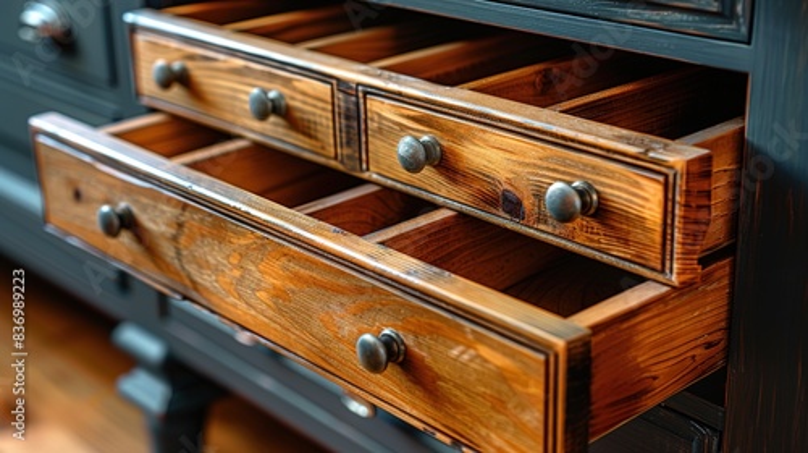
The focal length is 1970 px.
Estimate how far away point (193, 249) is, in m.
1.89
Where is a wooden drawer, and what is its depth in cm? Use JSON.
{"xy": [540, 170], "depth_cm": 172.3}
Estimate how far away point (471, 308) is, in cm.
160.0
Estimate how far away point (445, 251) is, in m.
1.82
